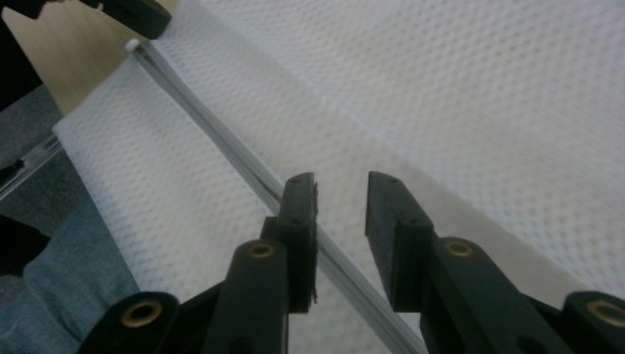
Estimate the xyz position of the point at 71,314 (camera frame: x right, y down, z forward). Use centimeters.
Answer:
(-17.0, 9.8, 22.5)

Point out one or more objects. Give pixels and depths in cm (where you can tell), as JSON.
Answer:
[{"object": "white mesh bag", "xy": [457, 95]}, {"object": "grey zipper", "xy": [218, 126], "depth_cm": 20.9}]

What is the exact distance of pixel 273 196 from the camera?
7.32 inches

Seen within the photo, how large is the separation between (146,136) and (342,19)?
0.158 m

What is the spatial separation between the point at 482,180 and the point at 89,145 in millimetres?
253

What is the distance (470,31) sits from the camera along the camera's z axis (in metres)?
0.198

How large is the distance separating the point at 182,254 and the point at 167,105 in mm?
105

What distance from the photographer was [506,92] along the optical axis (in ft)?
0.591

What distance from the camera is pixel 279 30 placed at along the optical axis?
0.746ft

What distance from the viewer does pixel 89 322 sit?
222 millimetres

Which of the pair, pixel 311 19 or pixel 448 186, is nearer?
pixel 448 186

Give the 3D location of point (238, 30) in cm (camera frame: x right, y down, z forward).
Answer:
(-5.4, -10.8, 23.5)

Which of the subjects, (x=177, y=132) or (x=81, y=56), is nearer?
(x=177, y=132)

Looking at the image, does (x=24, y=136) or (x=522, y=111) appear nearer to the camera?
(x=522, y=111)

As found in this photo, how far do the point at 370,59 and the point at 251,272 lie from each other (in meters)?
0.180

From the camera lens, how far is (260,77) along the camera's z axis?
0.709 ft

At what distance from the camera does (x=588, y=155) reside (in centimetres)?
16.0

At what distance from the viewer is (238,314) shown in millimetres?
52
